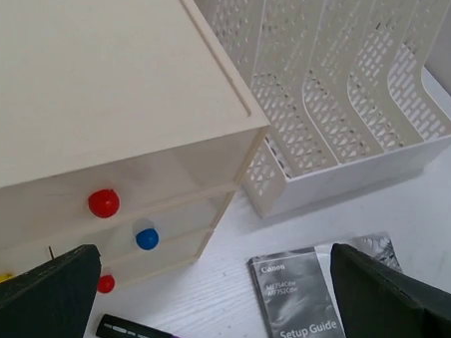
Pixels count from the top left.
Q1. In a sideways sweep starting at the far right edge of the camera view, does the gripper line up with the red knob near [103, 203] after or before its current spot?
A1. after

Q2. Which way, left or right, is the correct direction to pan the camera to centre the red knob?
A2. left

